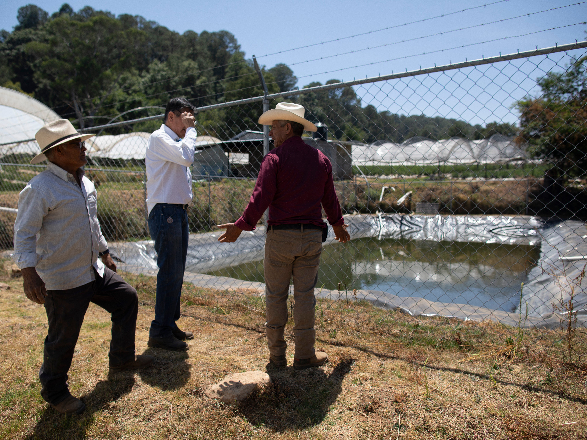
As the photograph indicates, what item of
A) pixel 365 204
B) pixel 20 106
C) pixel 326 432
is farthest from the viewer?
pixel 20 106

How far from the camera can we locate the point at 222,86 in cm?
4885

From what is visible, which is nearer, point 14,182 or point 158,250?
point 158,250

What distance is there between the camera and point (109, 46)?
150ft

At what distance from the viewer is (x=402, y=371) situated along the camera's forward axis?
268 centimetres

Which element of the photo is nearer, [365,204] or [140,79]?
[365,204]

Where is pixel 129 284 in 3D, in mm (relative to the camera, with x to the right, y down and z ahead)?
(-1263, 498, 2842)

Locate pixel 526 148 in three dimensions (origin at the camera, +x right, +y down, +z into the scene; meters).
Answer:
(8.12, -2.50, 13.33)

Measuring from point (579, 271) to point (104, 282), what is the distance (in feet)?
23.9

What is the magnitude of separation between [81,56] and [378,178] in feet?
156

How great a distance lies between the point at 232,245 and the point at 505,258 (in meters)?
7.75

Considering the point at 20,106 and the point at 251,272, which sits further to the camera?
the point at 20,106

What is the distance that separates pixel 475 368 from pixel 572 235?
8969mm

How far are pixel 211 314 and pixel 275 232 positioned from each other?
6.00ft

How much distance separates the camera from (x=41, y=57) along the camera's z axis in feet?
151

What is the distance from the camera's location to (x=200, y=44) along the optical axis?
73.4 meters

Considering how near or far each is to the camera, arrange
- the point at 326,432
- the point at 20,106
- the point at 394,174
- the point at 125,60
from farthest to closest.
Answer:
the point at 125,60 > the point at 20,106 > the point at 394,174 > the point at 326,432

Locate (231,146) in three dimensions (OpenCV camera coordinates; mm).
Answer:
(-2645, -3125, 15775)

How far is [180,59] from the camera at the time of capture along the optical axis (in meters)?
61.1

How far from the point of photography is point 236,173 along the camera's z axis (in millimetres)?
15728

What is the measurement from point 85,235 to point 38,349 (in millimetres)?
1588

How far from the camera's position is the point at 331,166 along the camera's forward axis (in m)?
2.71

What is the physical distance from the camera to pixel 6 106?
30400 millimetres
